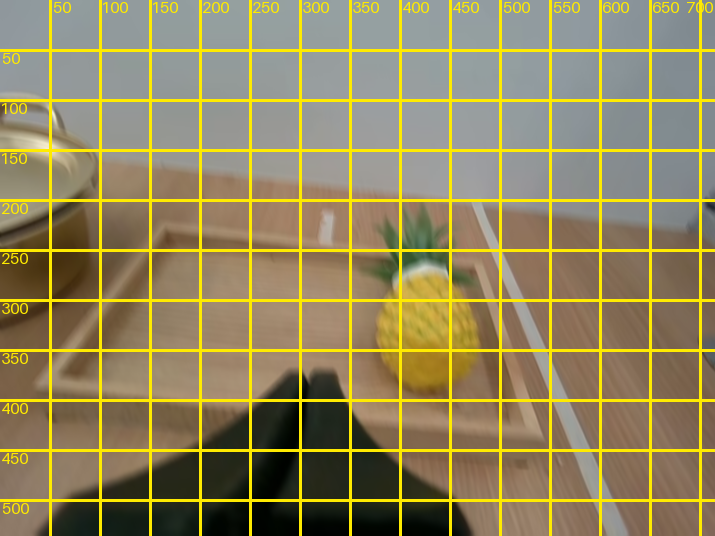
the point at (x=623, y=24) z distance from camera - 388 millimetres
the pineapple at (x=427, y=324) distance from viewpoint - 231 millimetres
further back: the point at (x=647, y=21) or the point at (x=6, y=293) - the point at (x=647, y=21)
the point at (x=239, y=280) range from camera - 324 millimetres
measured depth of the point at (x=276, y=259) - 349 millimetres
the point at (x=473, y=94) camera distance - 426 millimetres
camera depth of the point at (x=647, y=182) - 481 millimetres
